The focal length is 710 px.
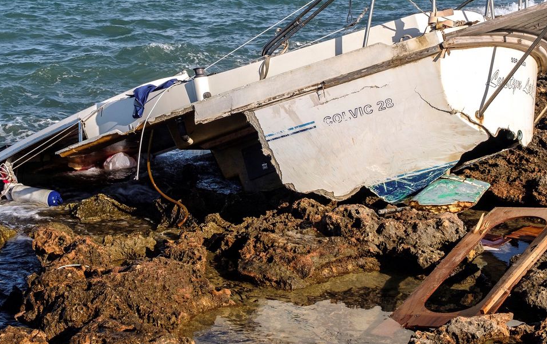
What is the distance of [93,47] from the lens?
63.1 feet

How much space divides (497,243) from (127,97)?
15.4ft

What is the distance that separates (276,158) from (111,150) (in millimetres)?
3336

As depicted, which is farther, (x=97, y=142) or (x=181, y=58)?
(x=181, y=58)

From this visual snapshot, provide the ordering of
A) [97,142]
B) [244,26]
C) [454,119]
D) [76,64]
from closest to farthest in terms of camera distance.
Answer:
1. [454,119]
2. [97,142]
3. [76,64]
4. [244,26]

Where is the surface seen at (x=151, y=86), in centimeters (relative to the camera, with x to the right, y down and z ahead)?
(-140, -99, 817)

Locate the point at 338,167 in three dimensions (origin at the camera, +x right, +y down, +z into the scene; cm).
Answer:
(64, -5, 695)

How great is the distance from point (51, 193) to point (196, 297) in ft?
12.9

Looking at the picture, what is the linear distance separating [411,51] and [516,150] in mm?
2307

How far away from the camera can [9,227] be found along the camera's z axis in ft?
26.2

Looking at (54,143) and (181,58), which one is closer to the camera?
(54,143)

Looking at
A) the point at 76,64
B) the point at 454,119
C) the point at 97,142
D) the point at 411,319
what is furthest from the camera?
the point at 76,64

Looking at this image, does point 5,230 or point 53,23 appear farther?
point 53,23

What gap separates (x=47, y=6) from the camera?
26.6m

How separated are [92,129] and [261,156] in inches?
83.2

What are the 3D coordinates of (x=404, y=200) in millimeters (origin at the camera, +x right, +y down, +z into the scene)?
(1325, 285, 7122)

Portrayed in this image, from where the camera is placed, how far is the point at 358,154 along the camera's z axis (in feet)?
22.6

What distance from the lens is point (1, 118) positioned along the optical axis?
44.1 feet

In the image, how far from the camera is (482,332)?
471cm

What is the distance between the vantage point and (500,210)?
6.64m

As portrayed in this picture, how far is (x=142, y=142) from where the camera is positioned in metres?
9.20

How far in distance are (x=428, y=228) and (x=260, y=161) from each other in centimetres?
272

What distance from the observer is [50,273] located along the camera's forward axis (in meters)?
5.72
